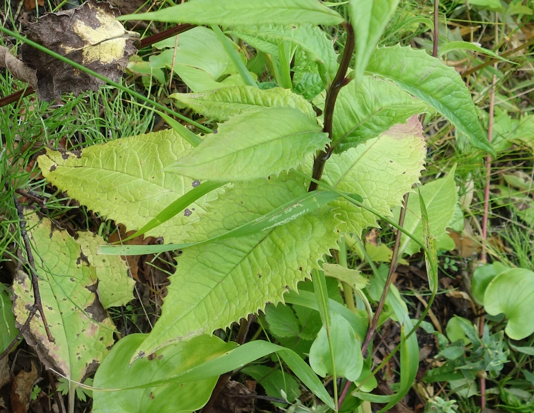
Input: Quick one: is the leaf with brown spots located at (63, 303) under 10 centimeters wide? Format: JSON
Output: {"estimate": true}
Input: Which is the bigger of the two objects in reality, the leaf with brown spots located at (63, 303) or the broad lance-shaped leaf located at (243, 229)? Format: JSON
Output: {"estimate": "broad lance-shaped leaf"}
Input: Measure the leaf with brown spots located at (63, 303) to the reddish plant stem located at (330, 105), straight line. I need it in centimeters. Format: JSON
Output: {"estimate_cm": 29.5}
